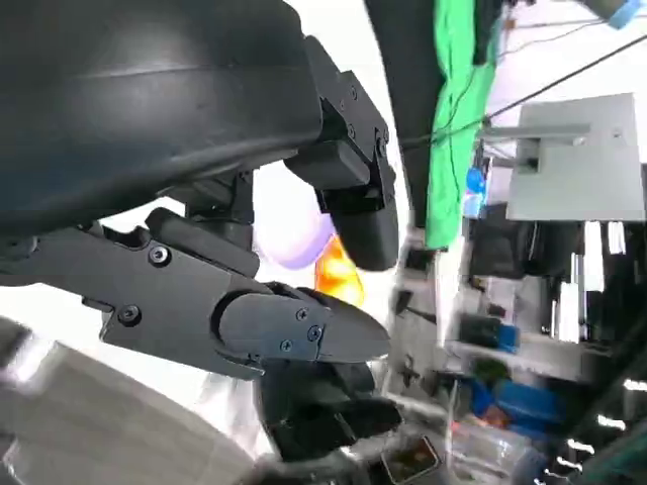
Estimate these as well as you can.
the surface at (307, 260) distance from lens (centimetres): 39.8
the surface at (567, 120) distance from lens (centimetres): 122.2
the surface at (373, 69) distance from lens (centimetres): 57.9
the surface at (610, 149) distance from lens (centimetres): 109.7
the surface at (309, 235) distance from lens (centimetres): 41.7
the surface at (287, 206) distance from lens (centimetres): 38.5
